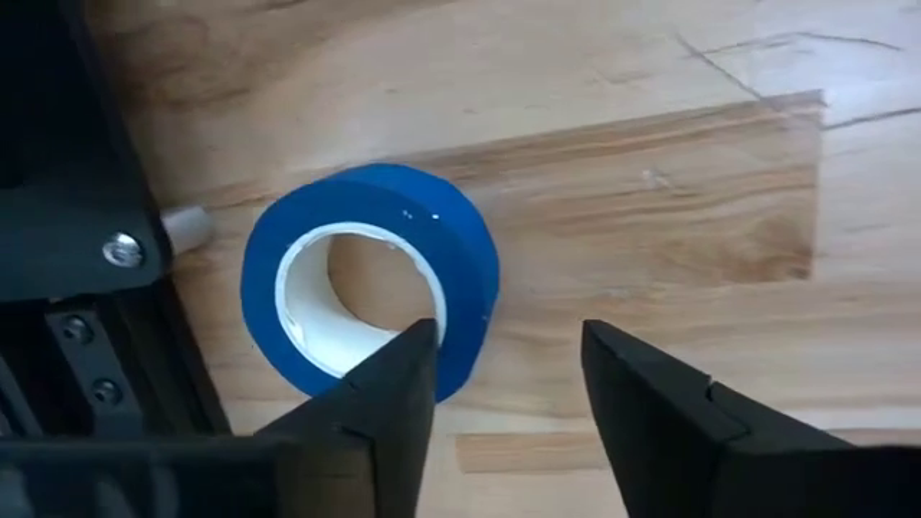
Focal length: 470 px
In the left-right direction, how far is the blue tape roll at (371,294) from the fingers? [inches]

Roughly 1.5 inches left.

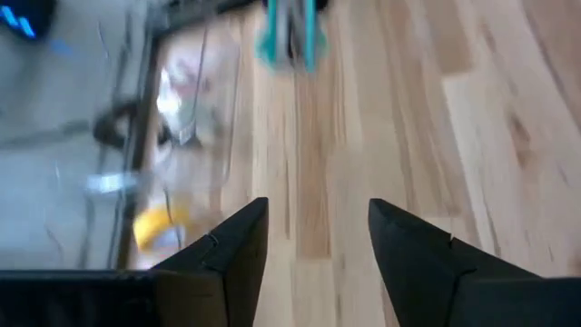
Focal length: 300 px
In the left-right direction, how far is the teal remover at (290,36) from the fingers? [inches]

Roughly 0.4 inches left.

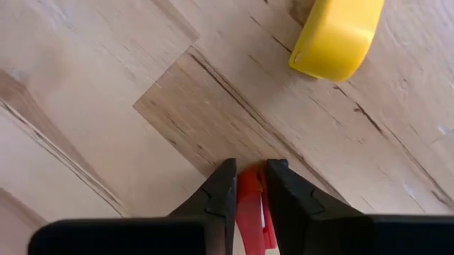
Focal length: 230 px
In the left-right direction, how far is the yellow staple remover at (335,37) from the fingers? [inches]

Roughly 0.9 inches right.

